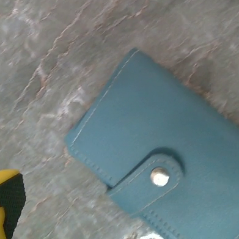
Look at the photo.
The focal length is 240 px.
<question>Determine if the end effector, advanced 4.2 cm along its pointing direction, would still be short of the card holder located at 178,153.</question>
<answer>no</answer>
<question>Whether the card holder located at 178,153 is to the gripper's right.</question>
<answer>yes</answer>
